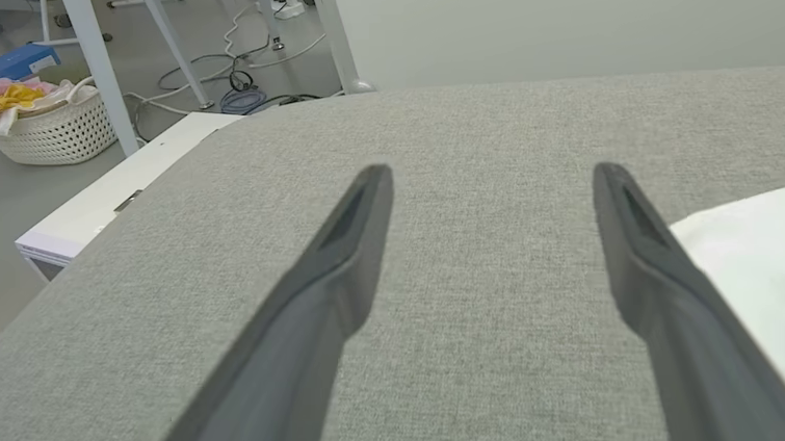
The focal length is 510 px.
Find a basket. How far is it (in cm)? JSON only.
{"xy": [57, 135], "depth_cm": 108.1}
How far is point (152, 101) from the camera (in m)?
1.36
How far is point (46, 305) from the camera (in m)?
0.28
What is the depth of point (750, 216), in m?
0.23
